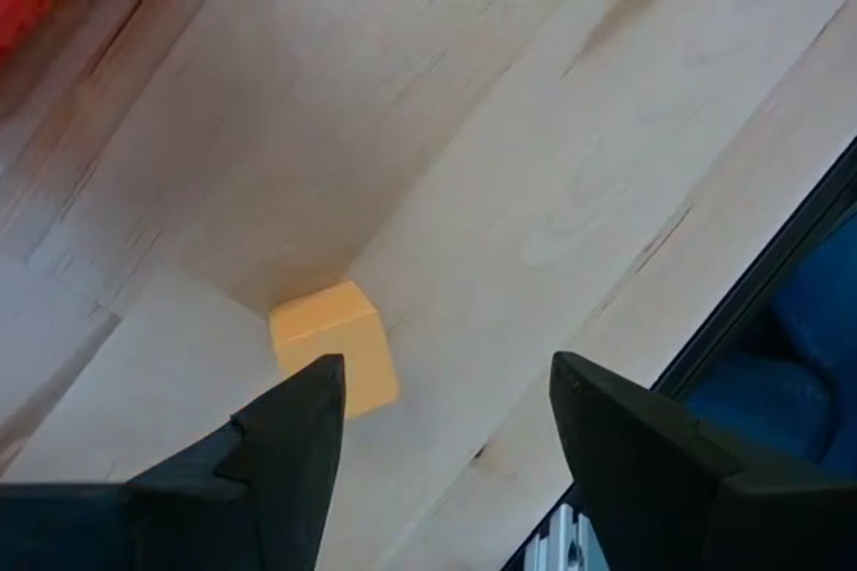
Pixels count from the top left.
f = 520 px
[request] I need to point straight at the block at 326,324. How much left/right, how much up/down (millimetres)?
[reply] left: 32, up: 1
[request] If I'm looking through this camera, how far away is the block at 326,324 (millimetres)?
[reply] 134
